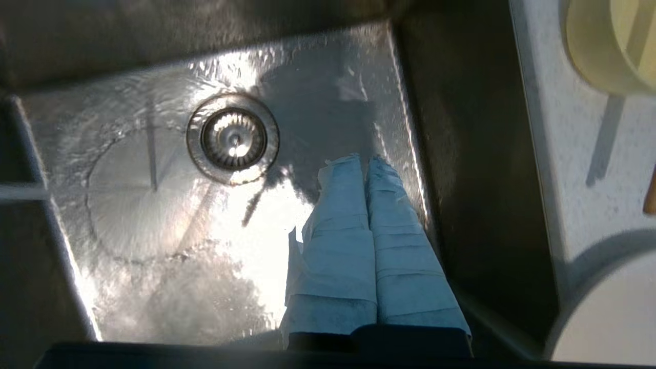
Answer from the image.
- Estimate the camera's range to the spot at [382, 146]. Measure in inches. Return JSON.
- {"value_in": 18.7}
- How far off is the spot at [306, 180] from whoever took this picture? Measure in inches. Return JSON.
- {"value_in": 18.3}
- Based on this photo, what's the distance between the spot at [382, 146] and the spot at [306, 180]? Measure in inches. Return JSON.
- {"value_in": 4.7}
